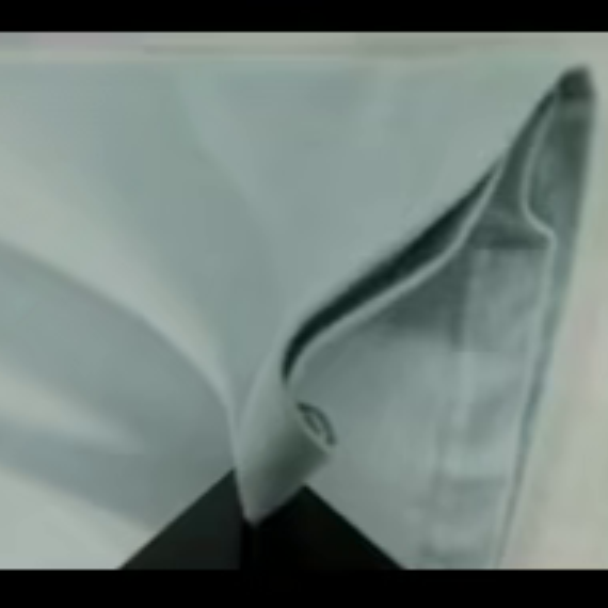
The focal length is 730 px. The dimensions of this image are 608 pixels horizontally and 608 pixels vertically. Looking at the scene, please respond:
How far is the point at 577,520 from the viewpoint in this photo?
0.213 m

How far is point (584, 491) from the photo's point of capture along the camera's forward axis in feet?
0.689

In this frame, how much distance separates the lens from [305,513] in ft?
0.512

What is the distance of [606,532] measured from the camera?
21.0 cm

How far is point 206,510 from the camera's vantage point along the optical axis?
0.156 m

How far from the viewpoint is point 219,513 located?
154mm
